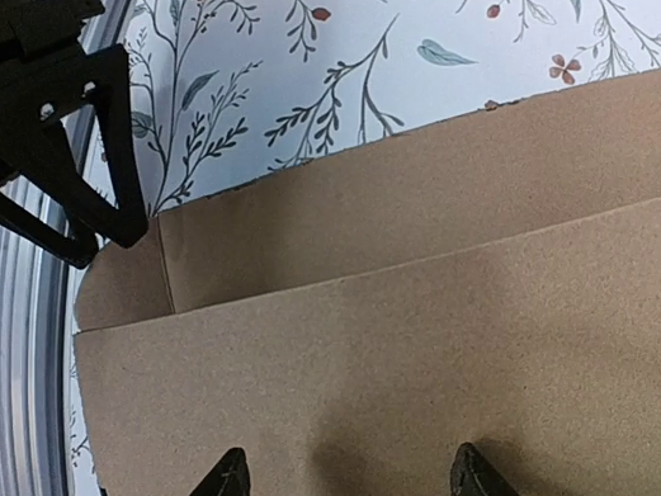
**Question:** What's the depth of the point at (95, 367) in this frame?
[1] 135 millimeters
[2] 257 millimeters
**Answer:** 1

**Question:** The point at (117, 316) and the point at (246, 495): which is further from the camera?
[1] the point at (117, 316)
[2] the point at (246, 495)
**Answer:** 1

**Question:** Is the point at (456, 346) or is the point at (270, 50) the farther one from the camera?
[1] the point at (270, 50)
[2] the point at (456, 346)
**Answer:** 1

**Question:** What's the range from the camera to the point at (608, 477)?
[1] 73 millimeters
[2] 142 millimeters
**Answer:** 1

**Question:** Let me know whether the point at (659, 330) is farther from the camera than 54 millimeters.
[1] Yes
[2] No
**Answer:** 1

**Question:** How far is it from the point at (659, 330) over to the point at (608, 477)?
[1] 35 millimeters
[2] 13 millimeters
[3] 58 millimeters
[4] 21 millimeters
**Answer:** 1

